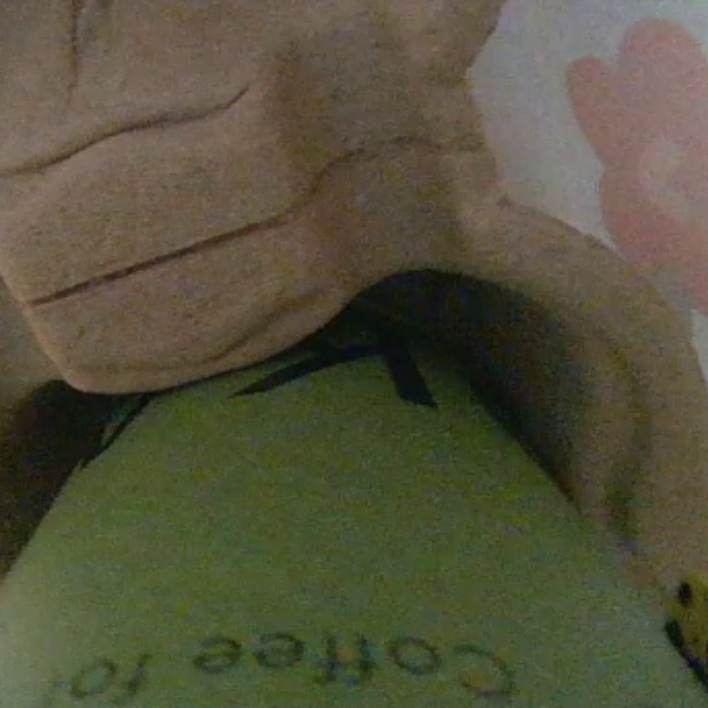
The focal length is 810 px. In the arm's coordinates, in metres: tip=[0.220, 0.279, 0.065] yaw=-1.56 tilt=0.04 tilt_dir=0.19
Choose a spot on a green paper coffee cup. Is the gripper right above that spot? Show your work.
Green paper coffee cup: pixel (304, 548)
Where the gripper would land: (262, 386)
Error right in the picture ≈ 0.003 m
Error up in the picture ≈ 0.027 m (measured parallel to the ground, though from here the point appears below the landing spot)
Picture right, in the arm's axes = (cos(yaw), sin(yaw)) = (cos(-1.56), sin(-1.56)) = (0.011, -1.000)
Picture up, in the arm's axes = (-sin(yaw), cos(yaw)) = (1.000, 0.011)
Move = error right × picture right + error up × picture up = 0.003 × (0.011, -1.000) + 0.027 × (1.000, 0.011) = (0.027, -0.003) m
Target = tip + move = (0.220, 0.279) + (0.027, -0.003) = (0.247, 0.276) m
Length of the move = √(0.027² + (-0.003)²) = 0.027 m
Lined up (within 0.02 m)? 0.027 ≥ 0.02, so no
